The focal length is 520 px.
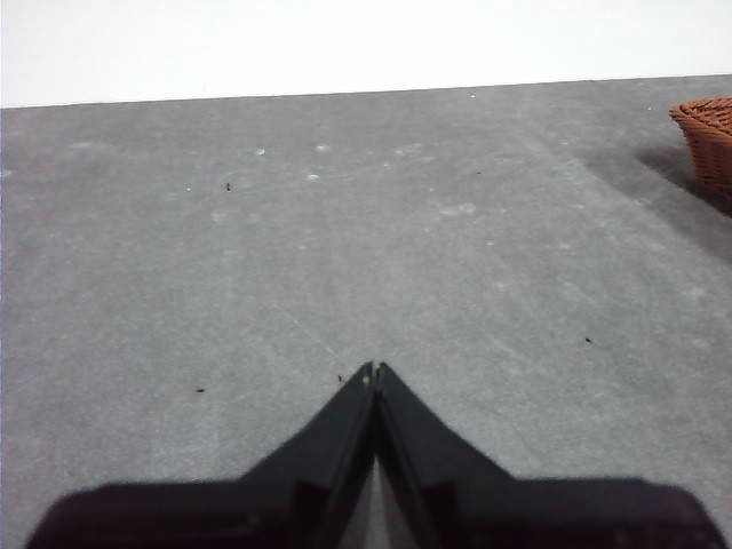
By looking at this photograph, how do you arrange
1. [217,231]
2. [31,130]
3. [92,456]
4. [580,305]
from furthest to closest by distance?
[31,130] → [217,231] → [580,305] → [92,456]

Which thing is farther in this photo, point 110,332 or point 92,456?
point 110,332

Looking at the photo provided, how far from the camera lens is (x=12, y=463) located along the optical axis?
0.767ft

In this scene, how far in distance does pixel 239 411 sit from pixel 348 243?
0.166 meters

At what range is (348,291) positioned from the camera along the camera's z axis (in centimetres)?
34.1

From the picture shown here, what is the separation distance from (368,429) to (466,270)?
25.9 cm

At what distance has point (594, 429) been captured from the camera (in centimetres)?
25.1

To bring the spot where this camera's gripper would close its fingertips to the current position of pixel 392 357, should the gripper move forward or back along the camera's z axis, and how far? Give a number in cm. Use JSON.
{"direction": "forward", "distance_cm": 15.8}

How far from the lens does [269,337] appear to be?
0.302m

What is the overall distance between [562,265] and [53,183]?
43.9 cm

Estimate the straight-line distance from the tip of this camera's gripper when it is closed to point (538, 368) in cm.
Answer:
17.7

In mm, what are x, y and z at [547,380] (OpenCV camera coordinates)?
(92, 56, 277)

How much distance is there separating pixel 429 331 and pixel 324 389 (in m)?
0.074

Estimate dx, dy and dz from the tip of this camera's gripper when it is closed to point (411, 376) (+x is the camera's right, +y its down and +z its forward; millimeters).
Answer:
(20, 28, 146)

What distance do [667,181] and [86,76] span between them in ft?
2.171

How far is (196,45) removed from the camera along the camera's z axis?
644mm

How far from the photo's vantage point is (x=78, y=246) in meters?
0.383

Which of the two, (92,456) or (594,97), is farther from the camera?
(594,97)

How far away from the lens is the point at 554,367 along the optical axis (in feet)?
0.933

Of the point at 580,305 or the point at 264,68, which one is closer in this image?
the point at 580,305

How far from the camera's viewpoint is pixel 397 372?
0.280 m

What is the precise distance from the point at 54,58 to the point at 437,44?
1.558 feet

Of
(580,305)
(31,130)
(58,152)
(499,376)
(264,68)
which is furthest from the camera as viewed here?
(264,68)

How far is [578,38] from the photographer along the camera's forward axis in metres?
0.722

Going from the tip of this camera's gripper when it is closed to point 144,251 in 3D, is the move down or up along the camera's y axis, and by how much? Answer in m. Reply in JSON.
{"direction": "up", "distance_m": 0.044}

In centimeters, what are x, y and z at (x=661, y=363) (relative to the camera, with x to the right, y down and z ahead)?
(15.8, 4.9, 28.8)

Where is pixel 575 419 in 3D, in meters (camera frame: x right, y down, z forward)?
(0.099, 0.071, 0.256)
